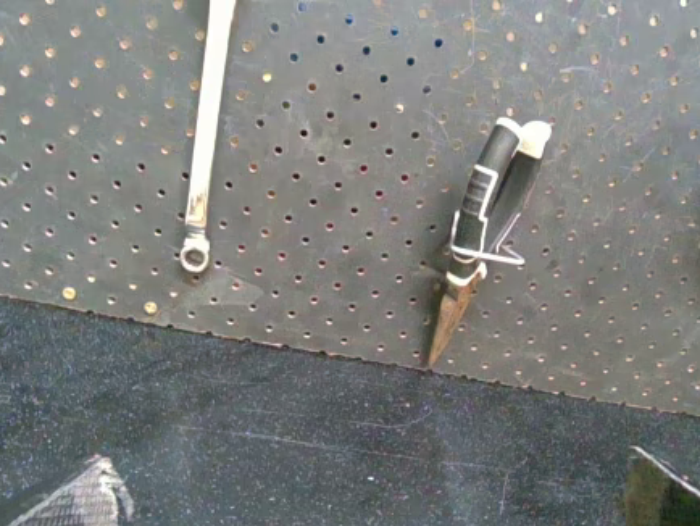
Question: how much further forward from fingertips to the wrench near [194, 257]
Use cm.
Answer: 23.1cm

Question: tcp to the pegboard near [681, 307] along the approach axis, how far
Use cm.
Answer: 26.8cm

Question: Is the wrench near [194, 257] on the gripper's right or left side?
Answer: left

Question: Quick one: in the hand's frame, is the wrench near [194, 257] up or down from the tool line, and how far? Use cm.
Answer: 5.5cm down

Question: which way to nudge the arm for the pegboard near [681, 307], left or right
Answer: right

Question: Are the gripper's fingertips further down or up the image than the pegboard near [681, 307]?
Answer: down

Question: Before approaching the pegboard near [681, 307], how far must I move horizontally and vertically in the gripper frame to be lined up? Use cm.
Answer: 21.4cm right / 10.0cm down

